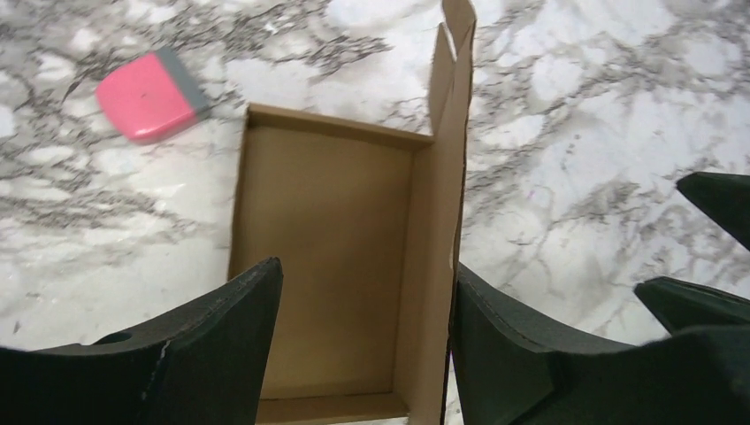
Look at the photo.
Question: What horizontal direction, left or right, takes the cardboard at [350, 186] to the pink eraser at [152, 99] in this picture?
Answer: Left.

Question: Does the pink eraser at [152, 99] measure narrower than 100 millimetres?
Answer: Yep.

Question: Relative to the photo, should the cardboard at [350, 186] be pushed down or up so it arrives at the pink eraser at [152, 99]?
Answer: Up.

